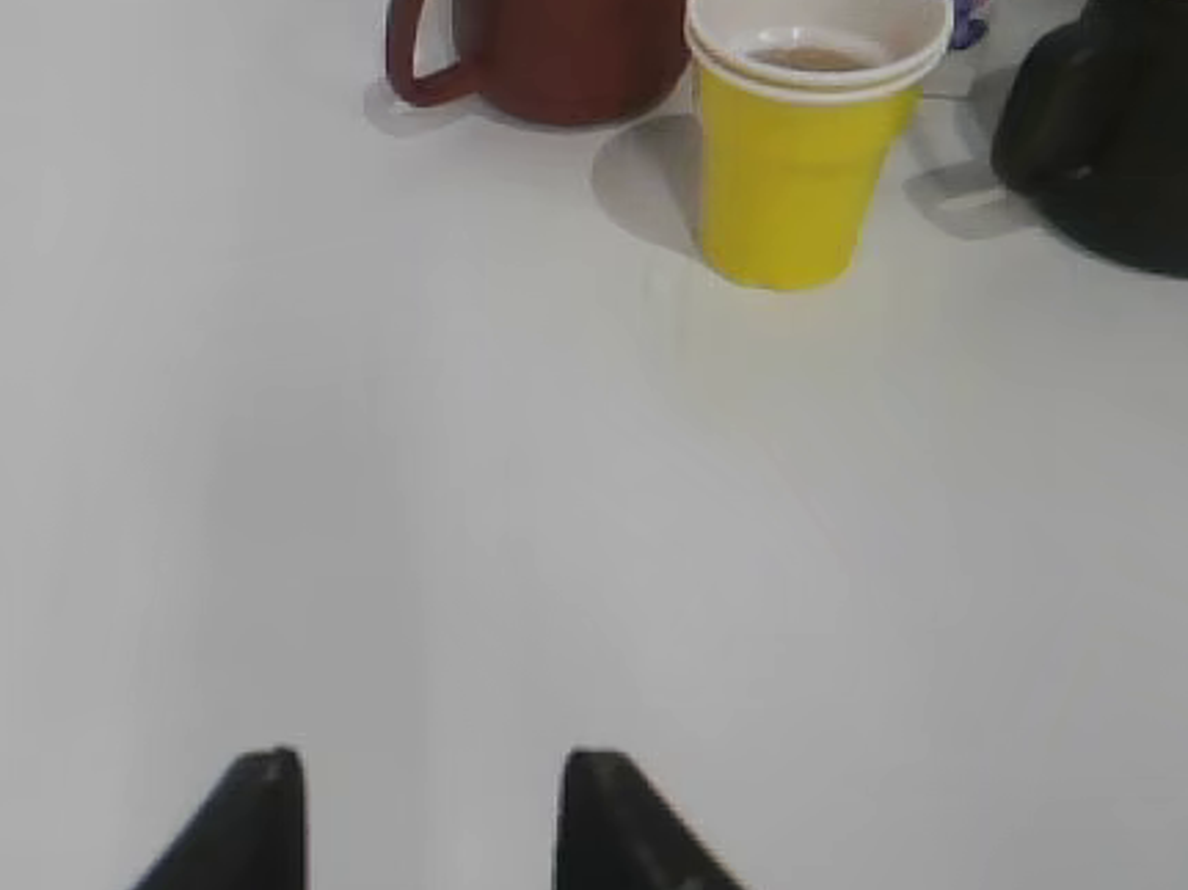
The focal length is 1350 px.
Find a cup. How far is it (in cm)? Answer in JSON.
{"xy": [820, 37], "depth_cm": 40.7}
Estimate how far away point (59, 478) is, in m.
0.387
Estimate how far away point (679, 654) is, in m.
0.332
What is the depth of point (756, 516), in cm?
35.9
